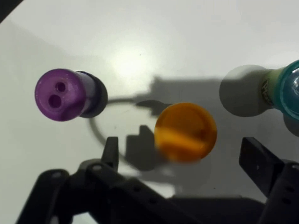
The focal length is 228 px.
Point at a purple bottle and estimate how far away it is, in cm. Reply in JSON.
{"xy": [61, 95], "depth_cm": 19.1}
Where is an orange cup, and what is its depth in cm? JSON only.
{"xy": [186, 124], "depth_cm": 18.9}
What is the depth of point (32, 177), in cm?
27.2
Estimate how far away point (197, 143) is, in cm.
18.9
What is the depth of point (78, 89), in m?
0.191
